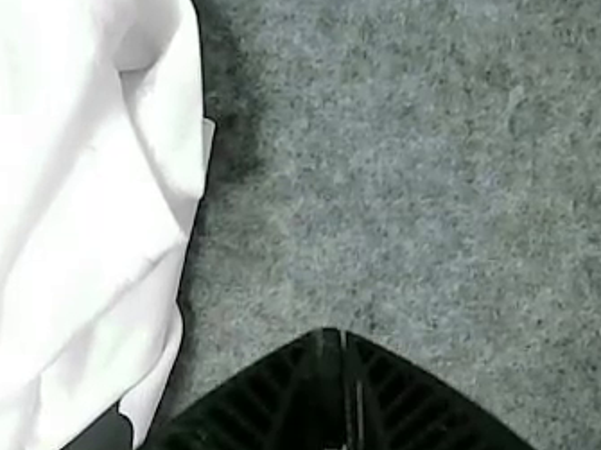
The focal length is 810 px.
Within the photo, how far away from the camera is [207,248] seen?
236 mm

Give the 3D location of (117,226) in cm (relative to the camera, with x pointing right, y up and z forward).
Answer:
(-4.4, 0.0, 20.3)

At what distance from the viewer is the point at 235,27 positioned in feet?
0.725

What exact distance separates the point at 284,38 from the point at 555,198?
3.42 inches

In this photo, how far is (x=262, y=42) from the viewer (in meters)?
0.221

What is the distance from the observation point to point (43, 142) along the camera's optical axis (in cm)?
19.4

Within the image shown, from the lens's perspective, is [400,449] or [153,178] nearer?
[400,449]

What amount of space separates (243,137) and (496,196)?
2.85 inches

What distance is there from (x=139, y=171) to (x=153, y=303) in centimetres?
4.2

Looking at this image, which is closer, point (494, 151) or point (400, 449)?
point (400, 449)

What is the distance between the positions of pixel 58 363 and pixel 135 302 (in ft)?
0.086

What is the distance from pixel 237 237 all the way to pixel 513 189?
0.260 feet

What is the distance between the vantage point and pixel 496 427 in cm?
10.3

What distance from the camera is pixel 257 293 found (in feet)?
0.782

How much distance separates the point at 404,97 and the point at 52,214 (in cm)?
9.5

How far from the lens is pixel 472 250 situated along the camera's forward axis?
0.753 ft

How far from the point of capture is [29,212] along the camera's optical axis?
201mm

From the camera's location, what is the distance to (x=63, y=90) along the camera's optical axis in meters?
0.190

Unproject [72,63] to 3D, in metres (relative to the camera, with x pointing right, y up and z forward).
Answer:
(-0.051, 0.036, 0.188)

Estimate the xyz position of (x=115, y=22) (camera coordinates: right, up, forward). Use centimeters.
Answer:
(-4.1, 4.6, 18.8)
